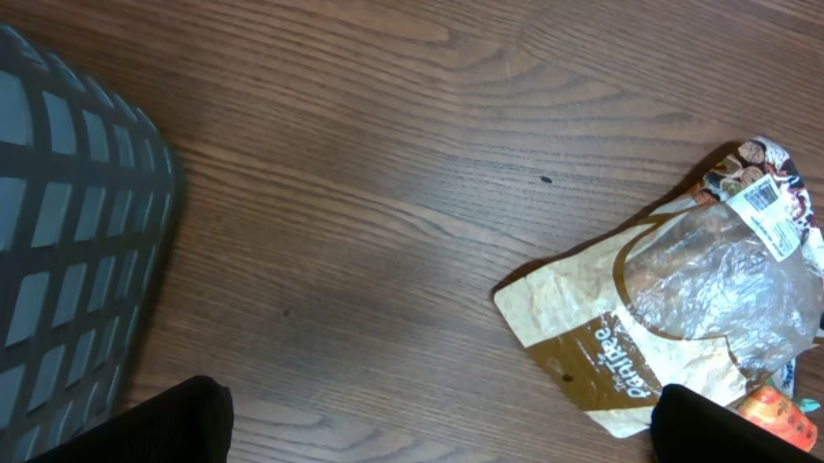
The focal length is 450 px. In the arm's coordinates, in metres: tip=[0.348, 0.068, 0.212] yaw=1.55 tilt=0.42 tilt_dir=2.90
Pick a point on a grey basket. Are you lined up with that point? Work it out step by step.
Grey basket: pixel (92, 182)
Going straight down, the gripper lands at: (406, 278)
Offset right in the picture ≈ -0.136 m
Offset up in the picture ≈ 0.054 m
Picture right, in the arm's axes = (cos(yaw), sin(yaw)) = (cos(1.55), sin(1.55)) = (0.021, 1.000)
Picture up, in the arm's axes = (-sin(yaw), cos(yaw)) = (-1.000, 0.021)
Move = offset right × picture right + offset up × picture up = -0.136 × (0.021, 1.000) + 0.054 × (-1.000, 0.021) = (-0.057, -0.135) m
Goal = tip + move = (0.348, 0.068) + (-0.057, -0.135) = (0.291, -0.067) m
Distance to move = √((-0.057)² + (-0.135)²) = 0.147 m
Lined up (within 0.02 m)? 0.147 ≥ 0.02, so no
